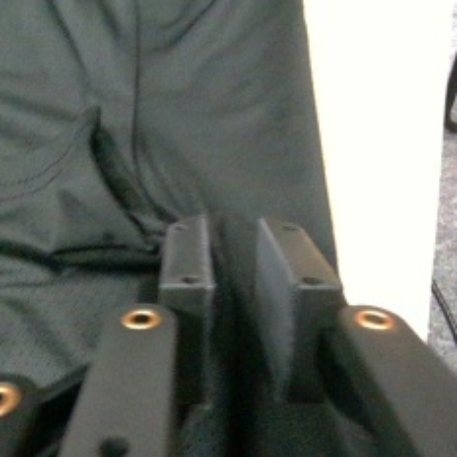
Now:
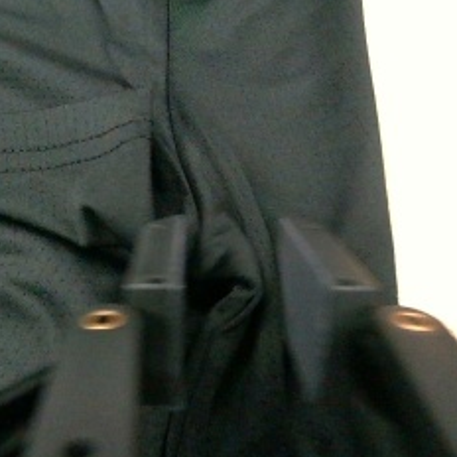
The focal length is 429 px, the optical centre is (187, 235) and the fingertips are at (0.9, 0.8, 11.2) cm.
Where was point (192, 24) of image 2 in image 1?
[157, 70]
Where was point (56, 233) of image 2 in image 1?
[40, 253]
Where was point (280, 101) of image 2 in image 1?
[235, 128]
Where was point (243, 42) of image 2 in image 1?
[201, 82]
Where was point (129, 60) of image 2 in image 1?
[103, 104]
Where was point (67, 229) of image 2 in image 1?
[51, 248]
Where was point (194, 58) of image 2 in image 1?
[157, 98]
